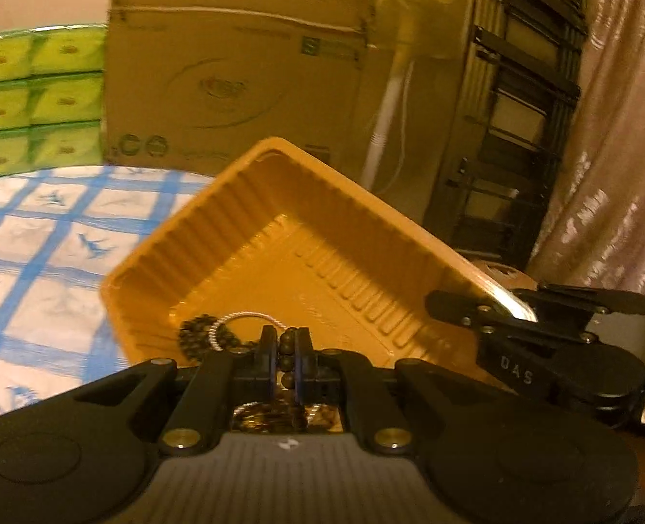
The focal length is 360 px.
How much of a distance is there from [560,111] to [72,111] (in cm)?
130.9

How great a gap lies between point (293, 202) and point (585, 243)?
3.398ft

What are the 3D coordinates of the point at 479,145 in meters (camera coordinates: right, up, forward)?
(0.458, 0.327, 0.932)

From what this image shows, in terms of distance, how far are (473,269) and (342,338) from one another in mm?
115

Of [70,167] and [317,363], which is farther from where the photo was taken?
[70,167]

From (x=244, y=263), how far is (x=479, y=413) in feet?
0.939

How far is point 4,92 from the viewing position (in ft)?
1.141

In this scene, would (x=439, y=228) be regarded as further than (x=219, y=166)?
Yes

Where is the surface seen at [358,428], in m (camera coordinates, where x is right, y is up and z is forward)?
(0.008, -0.033, 0.065)

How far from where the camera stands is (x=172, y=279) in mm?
304

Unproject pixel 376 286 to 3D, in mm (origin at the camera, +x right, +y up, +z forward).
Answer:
(43, -20, 285)

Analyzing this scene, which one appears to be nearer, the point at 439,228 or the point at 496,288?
the point at 496,288

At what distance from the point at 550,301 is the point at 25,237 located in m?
0.521

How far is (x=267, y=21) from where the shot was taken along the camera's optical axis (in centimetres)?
41.9

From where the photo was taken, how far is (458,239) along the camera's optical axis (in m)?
1.087

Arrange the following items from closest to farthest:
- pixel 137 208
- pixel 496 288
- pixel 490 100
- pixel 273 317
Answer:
pixel 496 288 < pixel 273 317 < pixel 137 208 < pixel 490 100

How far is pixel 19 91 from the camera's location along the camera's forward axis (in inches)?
14.33

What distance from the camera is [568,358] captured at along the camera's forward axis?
0.407ft

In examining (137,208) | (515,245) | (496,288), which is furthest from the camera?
(515,245)

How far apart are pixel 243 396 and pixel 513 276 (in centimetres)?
111.7

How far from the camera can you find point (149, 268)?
286 mm

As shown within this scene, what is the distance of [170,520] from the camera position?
3.9cm

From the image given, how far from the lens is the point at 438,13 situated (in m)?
0.666
